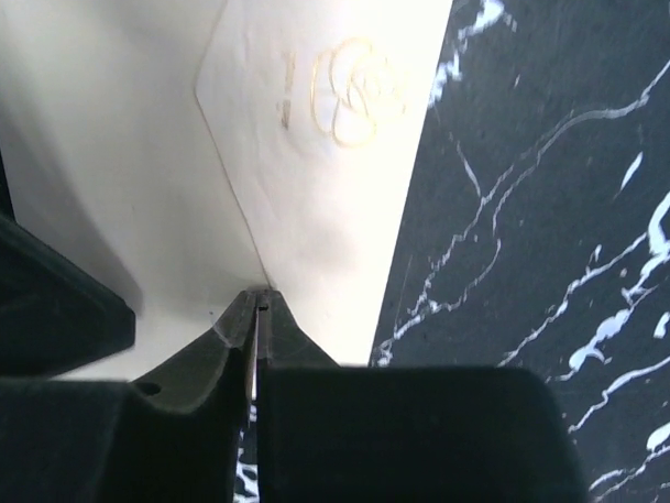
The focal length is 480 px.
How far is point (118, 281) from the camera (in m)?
0.146
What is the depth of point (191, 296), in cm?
15.0
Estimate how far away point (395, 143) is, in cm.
13.0
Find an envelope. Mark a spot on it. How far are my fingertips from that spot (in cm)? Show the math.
Where the fingertips would meet: pixel (256, 300), depth ≈ 14.9 cm
Envelope: pixel (207, 100), depth ≈ 12.2 cm
Forward = object depth - fingertip depth = 12.2 - 14.9 = -2.7 cm
Right of the fingertips ≈ -1.1 cm
Down from the fingertips ≈ -5.4 cm
Straight-line distance = sqrt(forward^2 + right^2 + down^2) = sqrt((-2.7)^2 + (-1.1)^2 + (-5.4)^2) = 6.1 cm
